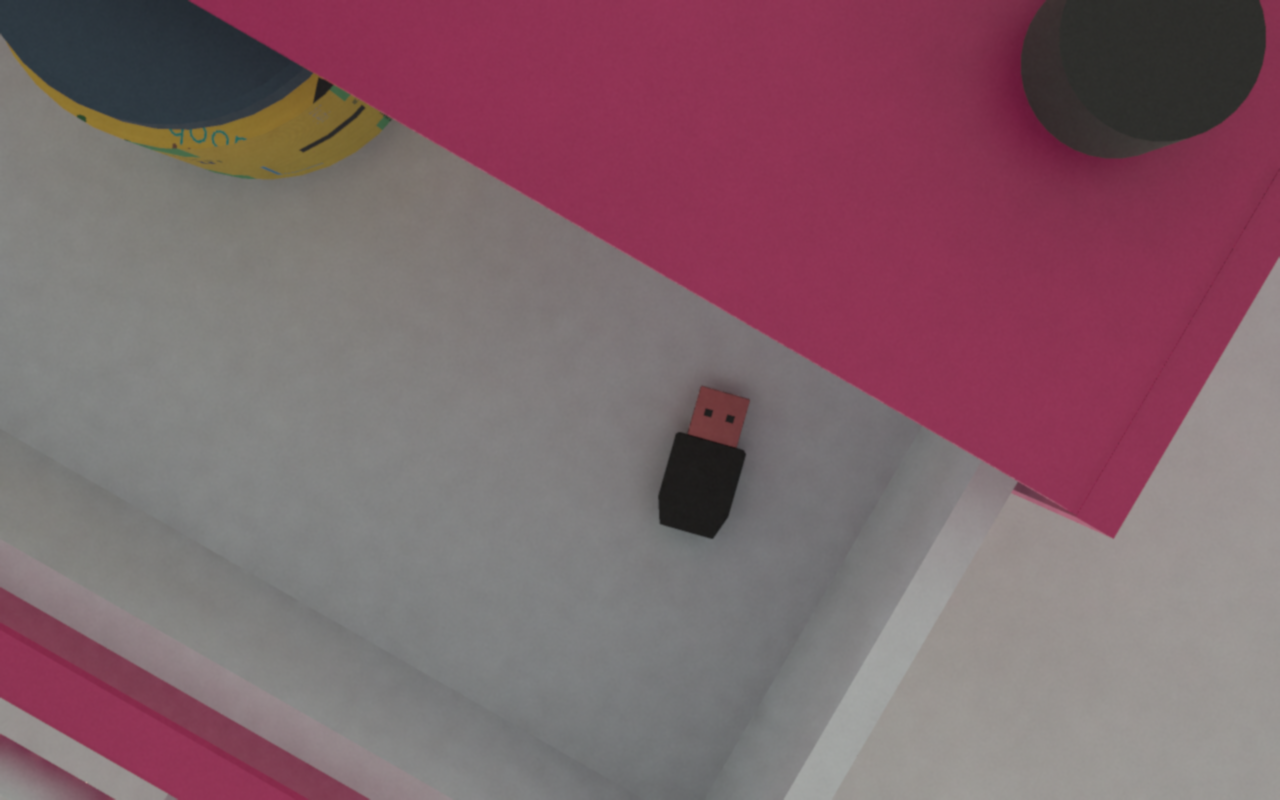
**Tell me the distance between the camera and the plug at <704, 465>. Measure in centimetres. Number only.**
53.6

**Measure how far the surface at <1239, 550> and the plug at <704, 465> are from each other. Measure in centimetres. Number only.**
50.7

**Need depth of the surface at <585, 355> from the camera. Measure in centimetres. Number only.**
54.3

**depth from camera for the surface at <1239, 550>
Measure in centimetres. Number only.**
97.9

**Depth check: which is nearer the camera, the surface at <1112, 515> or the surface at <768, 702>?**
surface at <1112, 515>

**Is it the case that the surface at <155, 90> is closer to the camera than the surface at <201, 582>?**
Yes.

